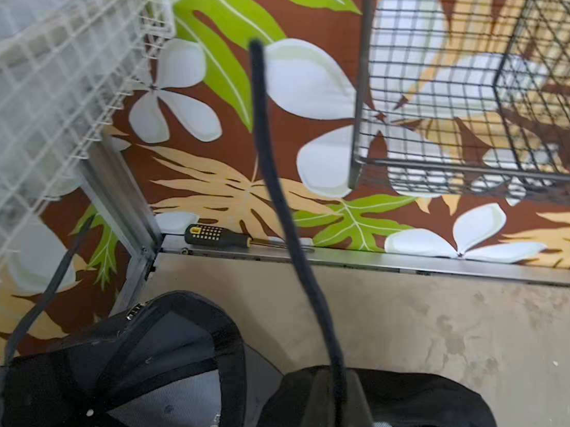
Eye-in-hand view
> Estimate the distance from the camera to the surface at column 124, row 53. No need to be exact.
216 mm.
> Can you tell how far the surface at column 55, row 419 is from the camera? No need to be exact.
348 mm.
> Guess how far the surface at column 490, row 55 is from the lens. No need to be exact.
268 mm.
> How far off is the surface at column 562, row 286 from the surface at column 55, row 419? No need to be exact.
600 mm.
